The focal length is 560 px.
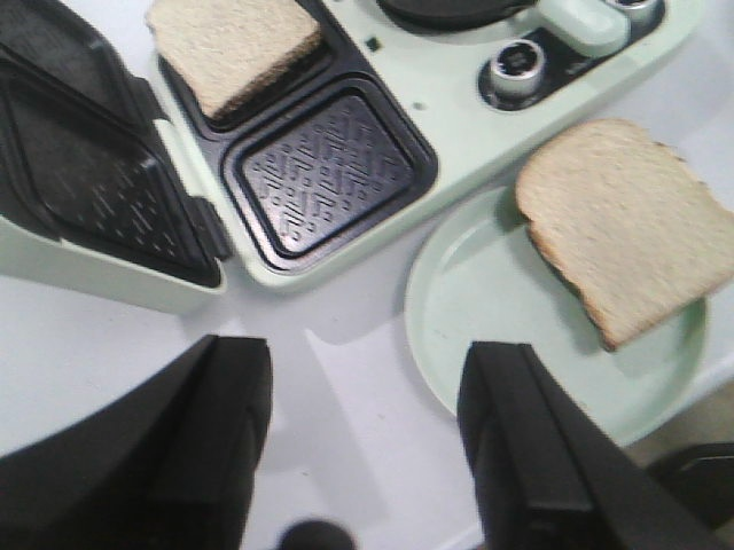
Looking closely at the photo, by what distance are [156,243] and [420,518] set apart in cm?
23.3

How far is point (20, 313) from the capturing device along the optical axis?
474mm

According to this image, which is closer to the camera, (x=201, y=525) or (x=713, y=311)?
(x=201, y=525)

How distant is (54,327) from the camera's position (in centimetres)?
46.2

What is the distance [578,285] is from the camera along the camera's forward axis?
35.1cm

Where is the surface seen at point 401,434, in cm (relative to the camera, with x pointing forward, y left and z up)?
(37.6, -2.3, -12.4)

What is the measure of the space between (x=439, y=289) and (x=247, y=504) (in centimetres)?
30.8

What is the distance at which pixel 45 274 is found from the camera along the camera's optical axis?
0.780ft

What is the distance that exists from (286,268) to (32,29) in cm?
21.0

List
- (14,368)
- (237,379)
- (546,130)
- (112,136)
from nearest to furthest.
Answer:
(237,379) → (112,136) → (546,130) → (14,368)

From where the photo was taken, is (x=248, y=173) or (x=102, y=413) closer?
(x=102, y=413)

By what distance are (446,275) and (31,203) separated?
25.9 cm

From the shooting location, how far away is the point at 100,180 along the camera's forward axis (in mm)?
302

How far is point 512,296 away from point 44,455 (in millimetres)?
345

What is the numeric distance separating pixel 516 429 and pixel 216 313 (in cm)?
37.7

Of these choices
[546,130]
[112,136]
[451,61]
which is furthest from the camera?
[451,61]

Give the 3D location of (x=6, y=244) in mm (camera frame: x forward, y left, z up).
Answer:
(216, 138, 2)

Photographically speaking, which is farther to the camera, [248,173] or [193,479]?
[248,173]

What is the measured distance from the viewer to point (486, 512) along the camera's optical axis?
3.61 inches

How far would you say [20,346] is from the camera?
46.2cm

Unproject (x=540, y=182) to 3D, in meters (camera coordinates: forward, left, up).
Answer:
(0.373, -0.114, 0.044)

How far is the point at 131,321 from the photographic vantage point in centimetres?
44.9

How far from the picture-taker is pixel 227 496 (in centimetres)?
7.9
